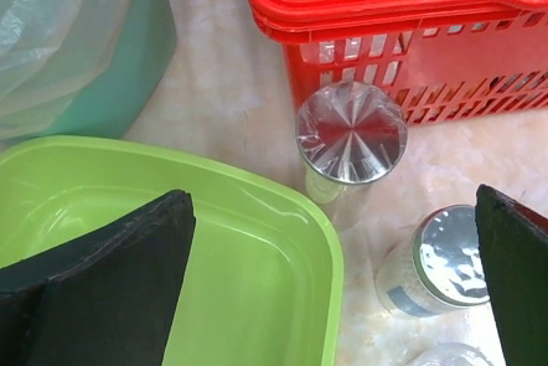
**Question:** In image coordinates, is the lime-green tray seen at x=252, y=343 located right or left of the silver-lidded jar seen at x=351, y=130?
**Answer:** left

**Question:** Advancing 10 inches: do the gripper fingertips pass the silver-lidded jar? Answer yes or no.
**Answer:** yes

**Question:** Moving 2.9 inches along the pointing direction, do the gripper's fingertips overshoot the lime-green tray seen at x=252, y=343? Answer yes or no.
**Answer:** yes

